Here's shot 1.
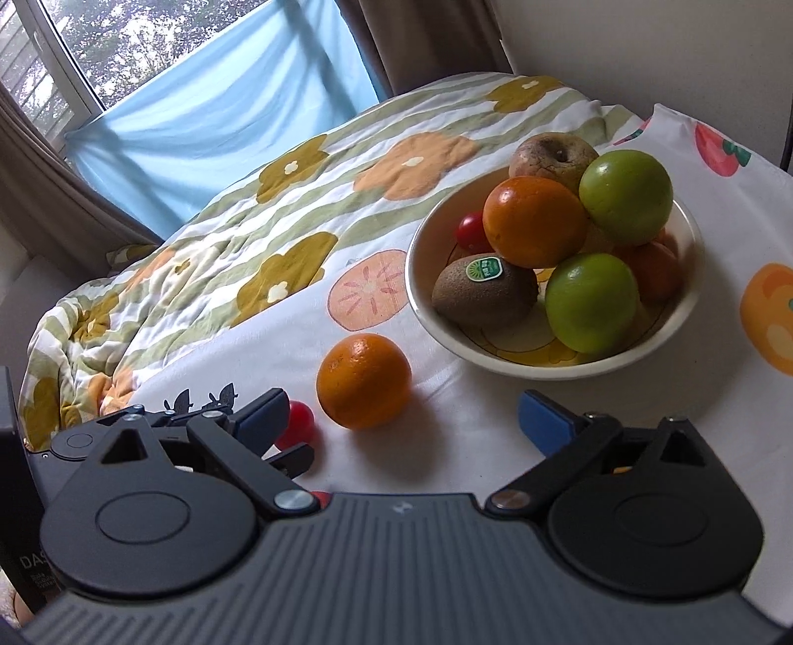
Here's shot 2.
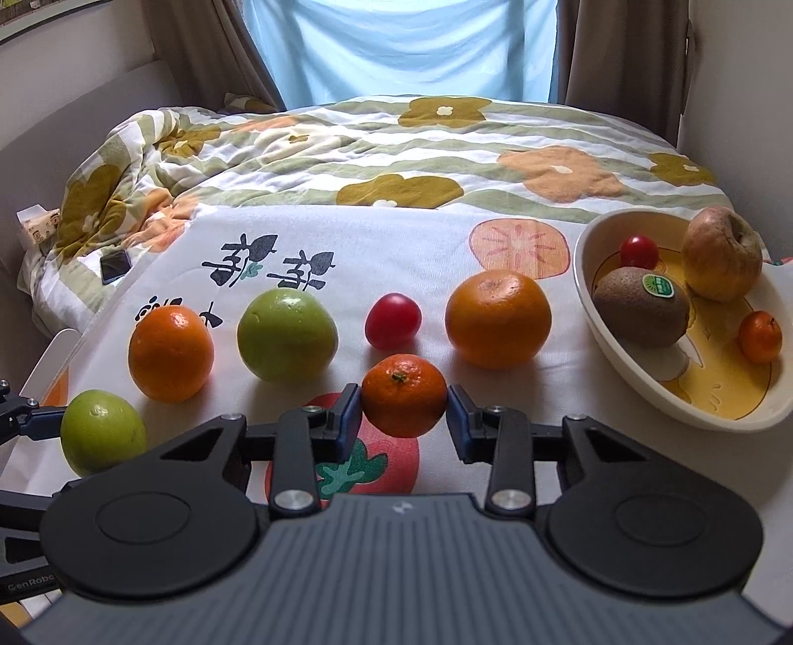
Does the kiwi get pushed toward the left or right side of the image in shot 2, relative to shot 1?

Right.

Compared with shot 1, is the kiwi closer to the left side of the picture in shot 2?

No.

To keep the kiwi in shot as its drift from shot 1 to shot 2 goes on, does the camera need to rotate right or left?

Right.

